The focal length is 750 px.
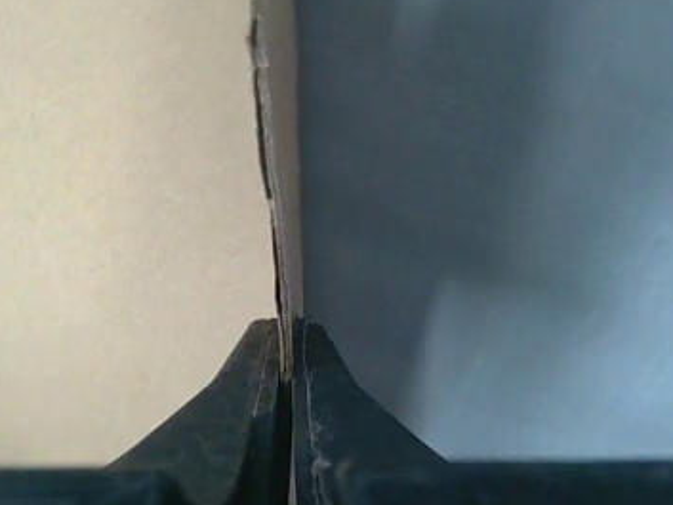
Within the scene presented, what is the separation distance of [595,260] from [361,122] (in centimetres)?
5.6

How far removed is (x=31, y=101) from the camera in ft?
0.601

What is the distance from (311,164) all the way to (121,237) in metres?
0.057

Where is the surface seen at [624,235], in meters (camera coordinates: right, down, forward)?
(0.057, -0.003, 0.152)

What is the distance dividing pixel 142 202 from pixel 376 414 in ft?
0.355

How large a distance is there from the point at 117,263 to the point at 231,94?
0.190ft

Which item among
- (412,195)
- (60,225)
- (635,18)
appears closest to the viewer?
(635,18)

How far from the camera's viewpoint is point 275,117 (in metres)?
0.154

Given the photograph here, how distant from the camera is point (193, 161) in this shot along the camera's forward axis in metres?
0.175

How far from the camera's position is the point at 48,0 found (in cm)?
17.2

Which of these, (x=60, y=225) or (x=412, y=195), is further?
(x=60, y=225)

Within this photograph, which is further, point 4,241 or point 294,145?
point 4,241

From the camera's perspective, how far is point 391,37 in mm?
151

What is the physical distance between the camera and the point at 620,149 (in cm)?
14.6

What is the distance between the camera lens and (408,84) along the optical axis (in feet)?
0.505

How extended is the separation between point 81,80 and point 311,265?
71 millimetres

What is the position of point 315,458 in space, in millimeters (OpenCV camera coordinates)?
(-2, 22, 81)

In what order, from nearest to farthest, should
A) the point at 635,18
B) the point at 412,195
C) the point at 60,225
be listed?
the point at 635,18 < the point at 412,195 < the point at 60,225

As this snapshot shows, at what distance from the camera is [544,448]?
0.175 meters

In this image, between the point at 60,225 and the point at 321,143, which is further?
the point at 60,225

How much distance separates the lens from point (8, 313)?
0.211 metres

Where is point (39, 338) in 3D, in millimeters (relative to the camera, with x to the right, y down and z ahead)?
(-86, 25, 211)

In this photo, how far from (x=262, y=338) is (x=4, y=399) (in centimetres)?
13.3
